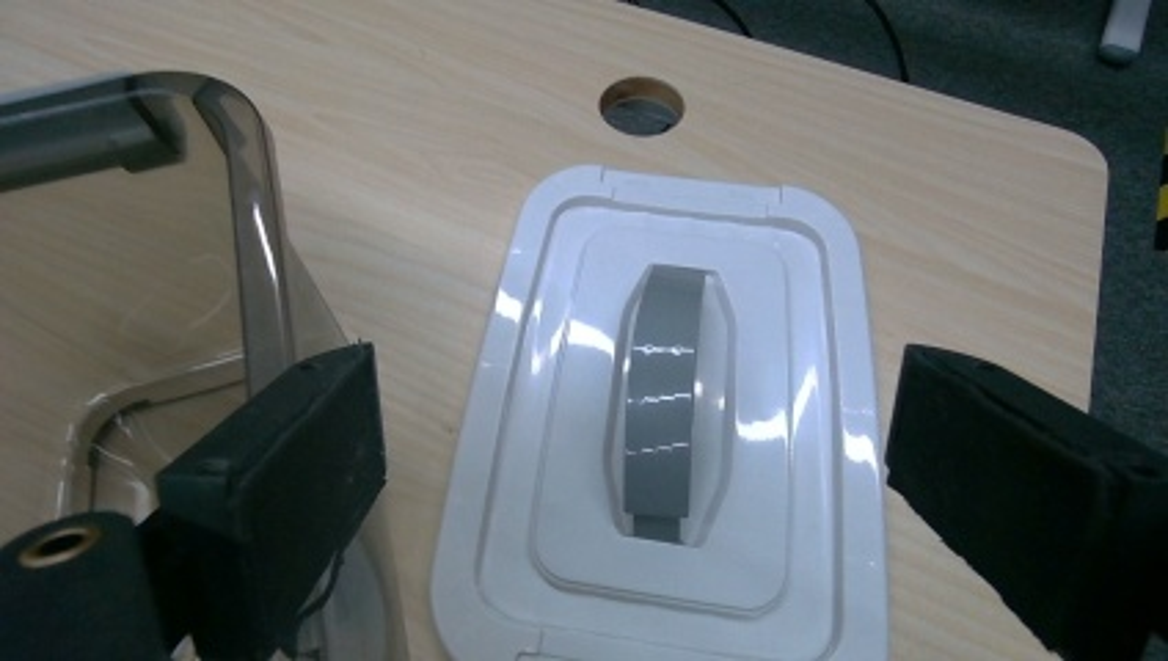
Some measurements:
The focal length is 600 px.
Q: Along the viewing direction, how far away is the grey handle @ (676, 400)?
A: Estimated at 21.7 cm.
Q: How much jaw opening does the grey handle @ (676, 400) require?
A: It measures about 2.4 cm.
